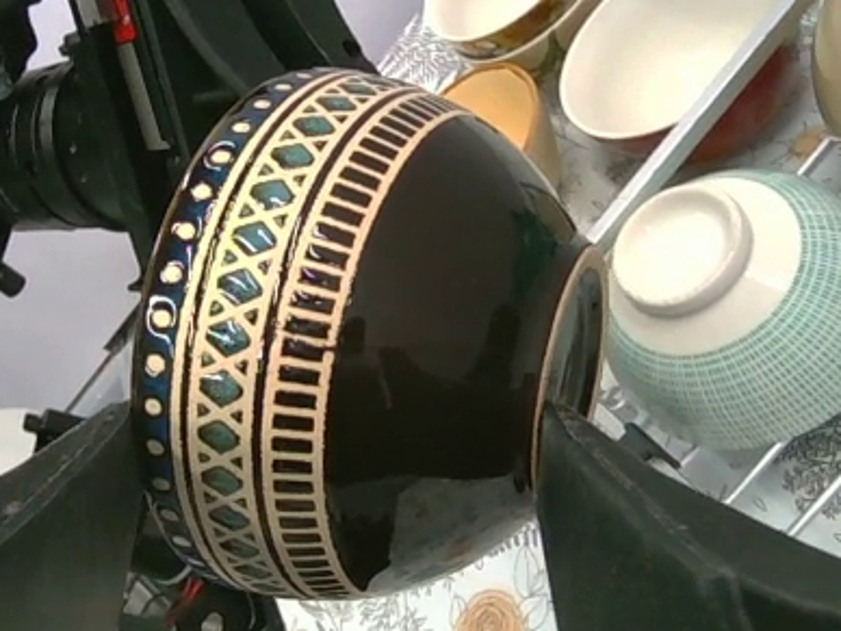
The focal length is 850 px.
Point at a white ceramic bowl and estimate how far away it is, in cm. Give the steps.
Position in the image: (755, 282)
Edges: (756, 172), (756, 447)
Size in pixels = 447 − 172 = 275 px
Physical size ≈ 9.8 cm
Depth = focal length × physical size ÷ size in pixels = 850 × 9.8 ÷ 275 = 30.3 cm
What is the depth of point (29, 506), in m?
0.10
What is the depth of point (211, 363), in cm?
13.4
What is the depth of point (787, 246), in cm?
28.3
